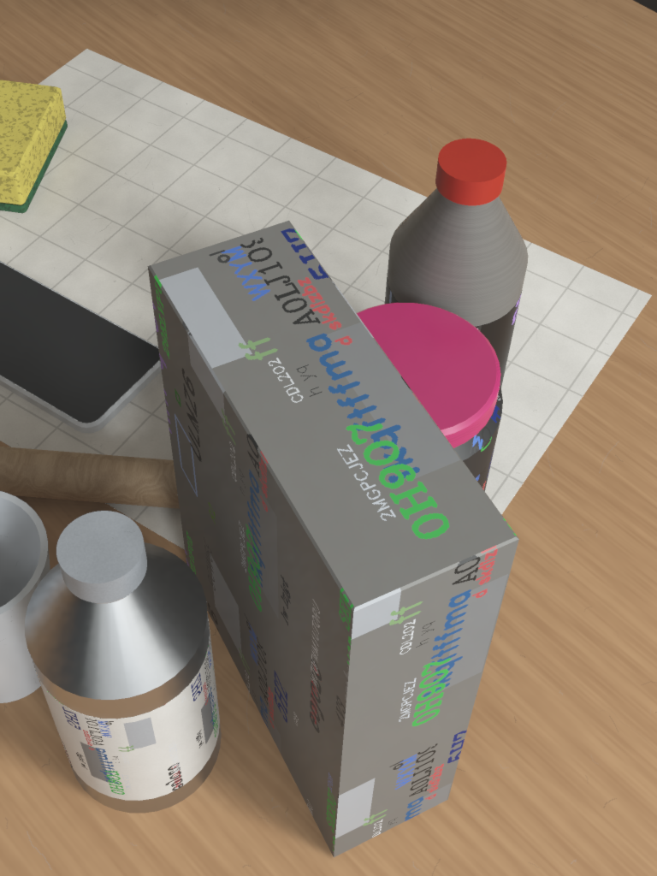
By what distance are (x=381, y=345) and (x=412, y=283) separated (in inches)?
1.62

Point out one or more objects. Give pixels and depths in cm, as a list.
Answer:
- bottle (126, 665): 42.5 cm

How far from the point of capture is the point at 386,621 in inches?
14.02

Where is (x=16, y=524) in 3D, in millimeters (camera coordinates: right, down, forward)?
(-136, 38, 518)

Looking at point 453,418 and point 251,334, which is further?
point 453,418

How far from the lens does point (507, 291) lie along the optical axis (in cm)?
54.6

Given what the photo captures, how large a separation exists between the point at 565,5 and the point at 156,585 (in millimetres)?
666

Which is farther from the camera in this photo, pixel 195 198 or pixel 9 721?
pixel 195 198

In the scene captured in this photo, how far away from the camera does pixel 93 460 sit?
601 millimetres

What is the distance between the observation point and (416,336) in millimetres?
526

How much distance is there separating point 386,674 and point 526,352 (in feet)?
1.121

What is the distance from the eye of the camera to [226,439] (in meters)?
0.410

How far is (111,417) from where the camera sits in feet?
2.123

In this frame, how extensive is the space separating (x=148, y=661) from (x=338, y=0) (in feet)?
2.106

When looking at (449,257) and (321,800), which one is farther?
(449,257)

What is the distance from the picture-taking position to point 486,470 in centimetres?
54.2

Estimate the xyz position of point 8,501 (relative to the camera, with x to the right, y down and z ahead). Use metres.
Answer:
(-0.137, 0.027, 0.508)

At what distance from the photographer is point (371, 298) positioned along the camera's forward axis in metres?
0.712
